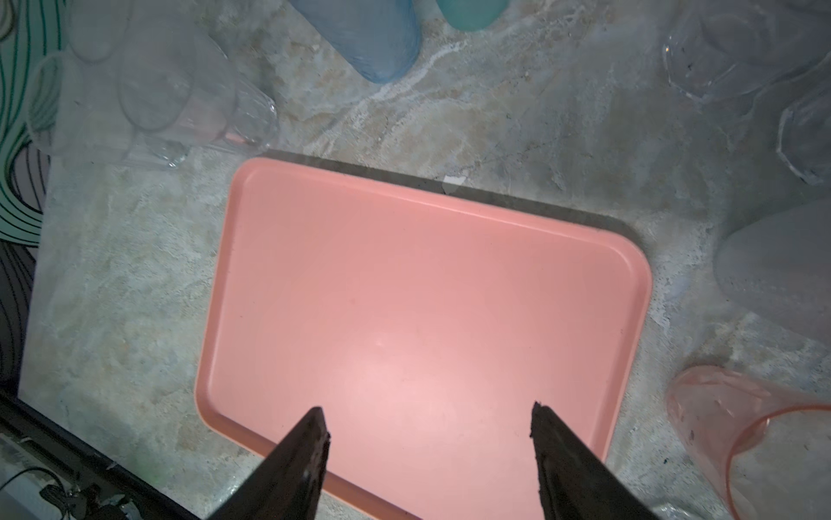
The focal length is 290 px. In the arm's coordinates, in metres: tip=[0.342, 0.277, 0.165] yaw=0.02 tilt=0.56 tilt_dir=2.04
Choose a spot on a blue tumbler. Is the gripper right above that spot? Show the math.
Blue tumbler: pixel (370, 29)
Going straight down, the gripper lands at: (472, 329)
Offset right in the picture ≈ -0.066 m
Offset up in the picture ≈ 0.207 m
Picture right, in the arm's axes = (cos(yaw), sin(yaw)) = (cos(0.02), sin(0.02)) = (1.000, 0.020)
Picture up, in the arm's axes = (-sin(yaw), cos(yaw)) = (-0.020, 1.000)
Move = offset right * picture right + offset up * picture up = -0.066 * (1.000, 0.020) + 0.207 * (-0.020, 1.000) = (-0.070, 0.206) m
Goal = tip + move = (0.342, 0.277) + (-0.070, 0.206) = (0.272, 0.483) m
Distance to move = sqrt((-0.070)^2 + 0.206^2) = 0.218 m
Lined up (within 0.02 m)? 0.218 >= 0.02, so no
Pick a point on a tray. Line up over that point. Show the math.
Tray: pixel (417, 311)
Going straight down, the gripper lands at: (472, 329)
Offset right in the picture ≈ -0.049 m
Offset up in the picture ≈ 0.013 m
Picture right, in the arm's axes = (cos(yaw), sin(yaw)) = (cos(0.02), sin(0.02)) = (1.000, 0.020)
Picture up, in the arm's axes = (-sin(yaw), cos(yaw)) = (-0.020, 1.000)
Move = offset right * picture right + offset up * picture up = -0.049 * (1.000, 0.020) + 0.013 * (-0.020, 1.000) = (-0.049, 0.012) m
Goal = tip + move = (0.342, 0.277) + (-0.049, 0.012) = (0.293, 0.289) m
Distance to move = sqrt((-0.049)^2 + 0.012^2) = 0.050 m
Lined up to begin with (within 0.02 m)? 0.050 >= 0.02, so no
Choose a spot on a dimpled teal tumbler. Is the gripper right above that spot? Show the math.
Dimpled teal tumbler: pixel (463, 17)
Going straight down, the gripper lands at: (472, 329)
Offset right in the picture ≈ -0.005 m
Offset up in the picture ≈ 0.238 m
Picture right, in the arm's axes = (cos(yaw), sin(yaw)) = (cos(0.02), sin(0.02)) = (1.000, 0.020)
Picture up, in the arm's axes = (-sin(yaw), cos(yaw)) = (-0.020, 1.000)
Move = offset right * picture right + offset up * picture up = -0.005 * (1.000, 0.020) + 0.238 * (-0.020, 1.000) = (-0.010, 0.238) m
Goal = tip + move = (0.342, 0.277) + (-0.010, 0.238) = (0.332, 0.515) m
Distance to move = sqrt((-0.010)^2 + 0.238^2) = 0.238 m
Lined up (within 0.02 m)? 0.238 >= 0.02, so no
